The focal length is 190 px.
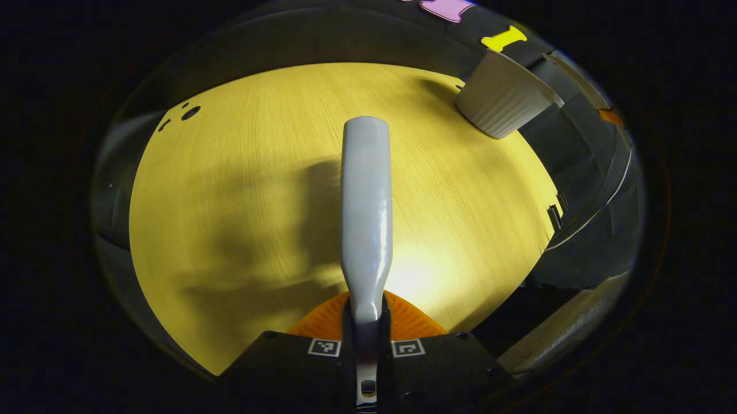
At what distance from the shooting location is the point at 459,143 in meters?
0.305

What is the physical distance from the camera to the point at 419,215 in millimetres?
231

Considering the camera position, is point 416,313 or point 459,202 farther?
point 459,202

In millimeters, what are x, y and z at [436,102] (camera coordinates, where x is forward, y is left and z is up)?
(344, -160, 290)

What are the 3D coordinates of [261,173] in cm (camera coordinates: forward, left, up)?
(19.8, 13.4, 5.1)

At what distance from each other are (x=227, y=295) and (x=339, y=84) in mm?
440

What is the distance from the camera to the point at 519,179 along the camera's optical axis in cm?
33.0

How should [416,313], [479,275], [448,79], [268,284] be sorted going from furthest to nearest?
1. [448,79]
2. [479,275]
3. [268,284]
4. [416,313]

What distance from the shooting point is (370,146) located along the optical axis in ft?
0.410

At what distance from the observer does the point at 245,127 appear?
0.686ft

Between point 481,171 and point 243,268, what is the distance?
407mm

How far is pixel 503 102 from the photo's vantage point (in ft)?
0.787

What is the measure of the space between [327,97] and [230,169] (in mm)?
219

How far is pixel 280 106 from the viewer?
0.239 m

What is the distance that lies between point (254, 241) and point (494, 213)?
1.176 feet

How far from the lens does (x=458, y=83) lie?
1.468ft

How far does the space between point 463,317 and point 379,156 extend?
0.870ft

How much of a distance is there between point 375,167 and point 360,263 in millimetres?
72

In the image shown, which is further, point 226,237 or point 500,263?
point 500,263

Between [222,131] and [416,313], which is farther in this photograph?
[222,131]

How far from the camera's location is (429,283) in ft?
0.666

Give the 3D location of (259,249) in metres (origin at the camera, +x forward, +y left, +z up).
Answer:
(0.170, 0.117, -0.048)

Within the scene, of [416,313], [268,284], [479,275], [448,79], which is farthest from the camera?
[448,79]
